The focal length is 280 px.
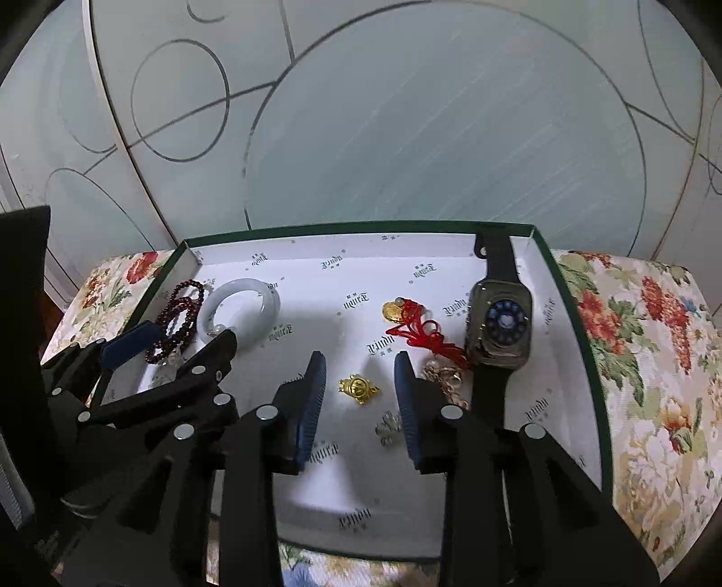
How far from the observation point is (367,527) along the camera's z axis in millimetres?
102

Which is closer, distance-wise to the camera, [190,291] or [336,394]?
[336,394]

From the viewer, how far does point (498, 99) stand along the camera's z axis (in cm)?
16.7

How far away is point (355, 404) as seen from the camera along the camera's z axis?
15.1 centimetres

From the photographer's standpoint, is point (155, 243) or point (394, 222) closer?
point (394, 222)

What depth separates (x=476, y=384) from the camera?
0.14m

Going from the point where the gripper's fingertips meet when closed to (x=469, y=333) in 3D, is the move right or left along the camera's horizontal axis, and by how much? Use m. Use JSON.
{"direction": "right", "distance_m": 0.060}

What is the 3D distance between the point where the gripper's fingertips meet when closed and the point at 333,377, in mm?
43

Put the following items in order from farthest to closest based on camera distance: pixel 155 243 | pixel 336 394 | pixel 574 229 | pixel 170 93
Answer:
pixel 155 243 → pixel 574 229 → pixel 170 93 → pixel 336 394

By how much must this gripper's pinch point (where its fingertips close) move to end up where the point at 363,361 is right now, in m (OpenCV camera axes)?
(0.001, 0.007, 0.041)

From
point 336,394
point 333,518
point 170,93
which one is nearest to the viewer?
point 333,518

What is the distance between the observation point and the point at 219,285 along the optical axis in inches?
9.28

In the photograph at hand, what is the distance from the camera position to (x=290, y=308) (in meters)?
0.21

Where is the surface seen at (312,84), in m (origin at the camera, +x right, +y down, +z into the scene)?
(-0.040, -0.173, 0.183)

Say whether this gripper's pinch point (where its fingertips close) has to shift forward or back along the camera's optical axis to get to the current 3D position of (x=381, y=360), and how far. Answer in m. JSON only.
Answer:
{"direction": "forward", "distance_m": 0.039}

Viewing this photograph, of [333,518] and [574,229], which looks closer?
[333,518]

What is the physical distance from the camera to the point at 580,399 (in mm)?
112

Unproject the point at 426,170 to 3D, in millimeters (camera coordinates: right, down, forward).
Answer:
(60, -110, 231)

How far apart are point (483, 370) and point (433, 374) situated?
1.16 inches

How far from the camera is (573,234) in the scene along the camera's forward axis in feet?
0.79

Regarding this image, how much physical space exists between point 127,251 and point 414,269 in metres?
0.51

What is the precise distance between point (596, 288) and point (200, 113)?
411 mm

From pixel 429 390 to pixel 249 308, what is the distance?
0.17m

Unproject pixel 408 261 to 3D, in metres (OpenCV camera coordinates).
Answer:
(0.039, -0.024, 0.222)

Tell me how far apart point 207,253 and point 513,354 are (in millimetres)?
273

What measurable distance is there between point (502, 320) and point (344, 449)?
11.0cm

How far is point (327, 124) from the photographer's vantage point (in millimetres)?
211
